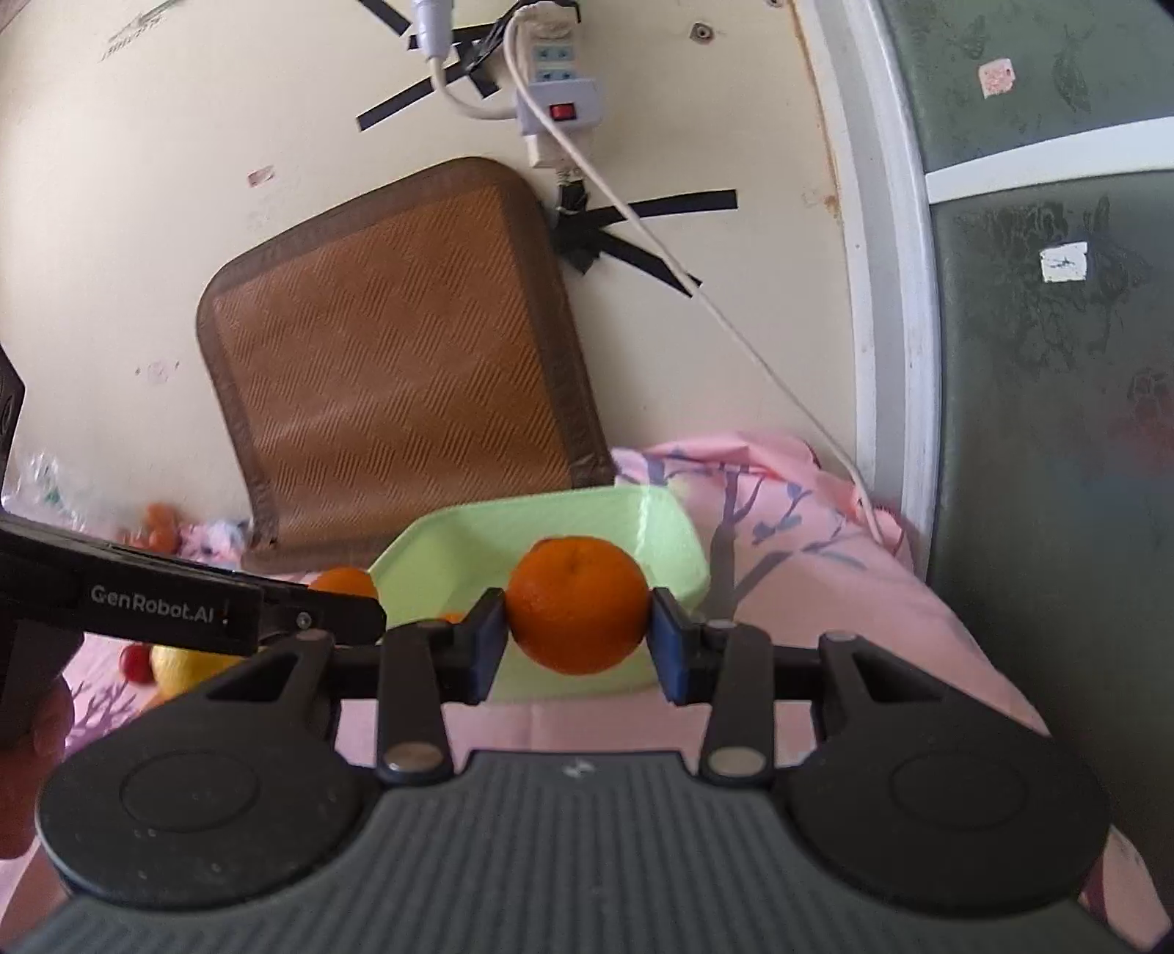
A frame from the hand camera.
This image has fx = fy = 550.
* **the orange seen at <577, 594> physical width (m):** 0.036
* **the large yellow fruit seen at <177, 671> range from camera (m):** 0.216
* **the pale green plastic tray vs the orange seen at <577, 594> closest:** orange
